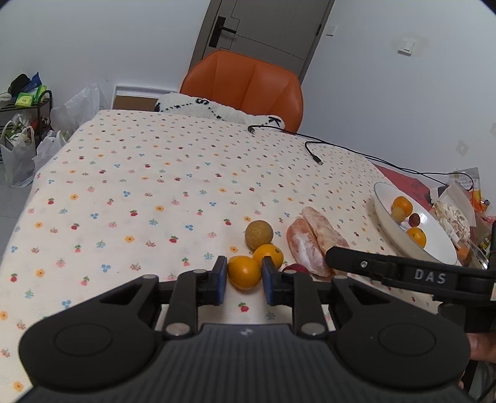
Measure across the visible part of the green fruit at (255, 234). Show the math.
Physical size: about 2.5 cm
Edge pixels: (245, 239), (271, 227)
Apparent size = sqrt((271 - 245)^2 + (239 - 227)^2) = 29 px
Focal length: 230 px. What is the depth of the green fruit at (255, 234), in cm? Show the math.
Depth = focal length * physical size / apparent size = 230 * 2.5 / 29 = 19.8 cm
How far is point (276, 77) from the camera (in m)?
0.82
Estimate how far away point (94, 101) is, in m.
1.07
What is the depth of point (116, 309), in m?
0.06
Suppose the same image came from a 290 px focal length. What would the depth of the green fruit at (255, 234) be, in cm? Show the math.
Depth = focal length * physical size / apparent size = 290 * 2.5 / 29 = 25.0 cm
